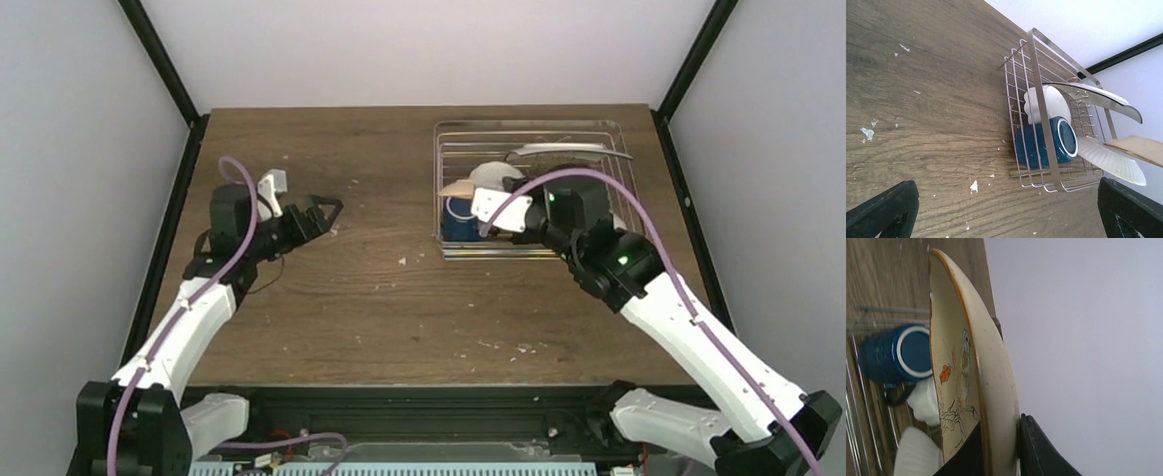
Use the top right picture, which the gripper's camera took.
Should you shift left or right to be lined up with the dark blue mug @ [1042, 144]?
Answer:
I'd say right.
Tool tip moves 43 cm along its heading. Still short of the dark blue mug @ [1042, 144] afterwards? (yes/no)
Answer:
no
